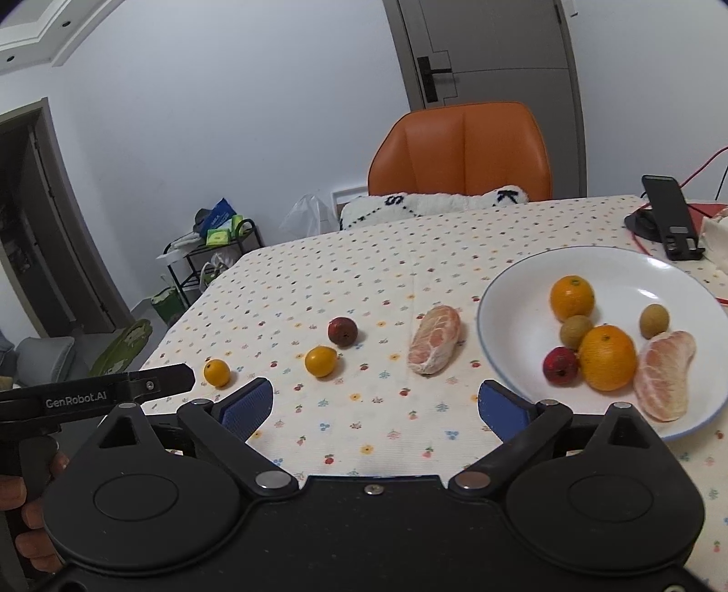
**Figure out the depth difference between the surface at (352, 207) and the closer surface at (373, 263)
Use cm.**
44.0cm

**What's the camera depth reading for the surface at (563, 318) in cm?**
24.0cm

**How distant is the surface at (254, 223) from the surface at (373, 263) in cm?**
168.9cm

